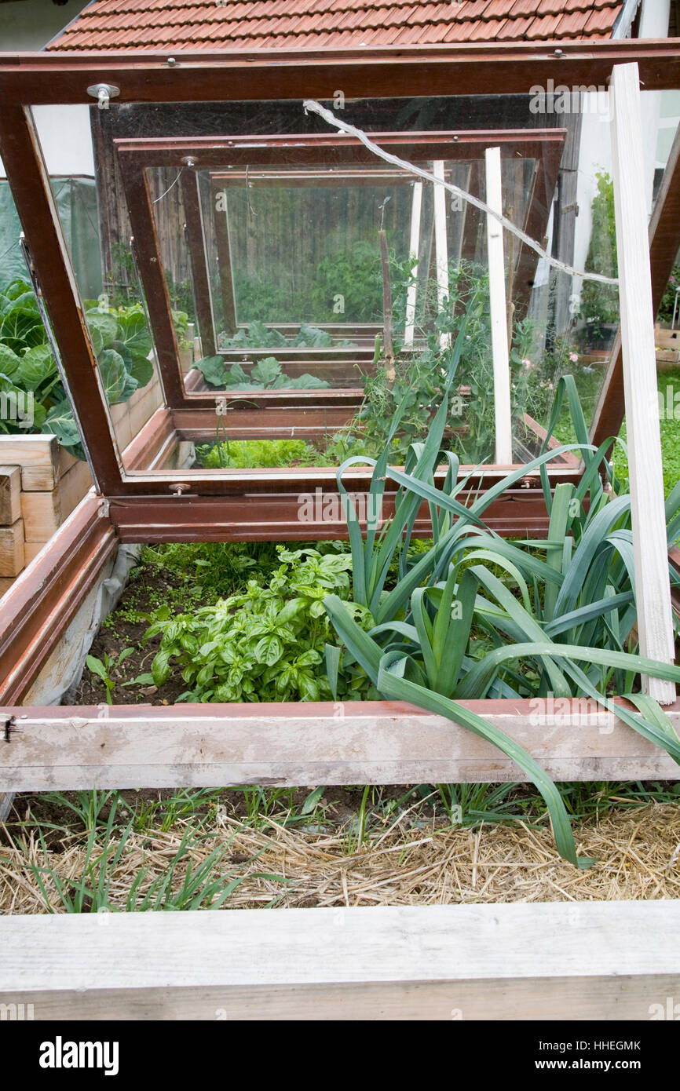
Q: How long is the wooden plank near (498, 311) in reality, in m? No need to be exact.
A: about 0.7 meters
Q: So how far away from us is the wooden plank near (498, 311) in this picture, in m? No need to be exact.
A: about 2.5 meters
